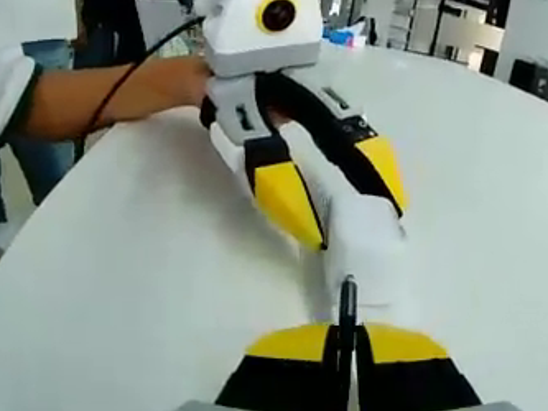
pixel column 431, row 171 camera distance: 11.8 inches
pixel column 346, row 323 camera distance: 5.0 inches
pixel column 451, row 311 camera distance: 6.0 inches
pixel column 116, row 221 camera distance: 7.8 inches
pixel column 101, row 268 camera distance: 6.4 inches
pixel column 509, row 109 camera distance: 25.9 inches
